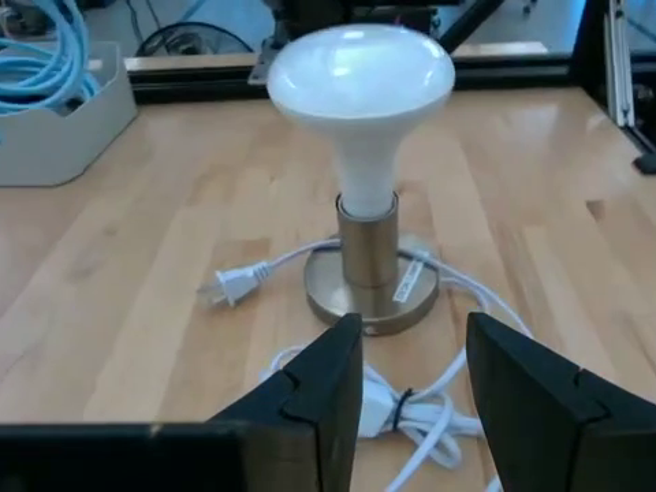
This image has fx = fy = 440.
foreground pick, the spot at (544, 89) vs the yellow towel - not in frame
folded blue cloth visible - nope
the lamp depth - 20.4 cm
